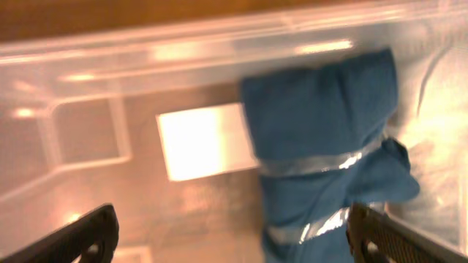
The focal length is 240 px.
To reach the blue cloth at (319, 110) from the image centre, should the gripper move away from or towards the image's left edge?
Away from.
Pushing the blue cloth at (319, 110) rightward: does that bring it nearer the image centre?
No.
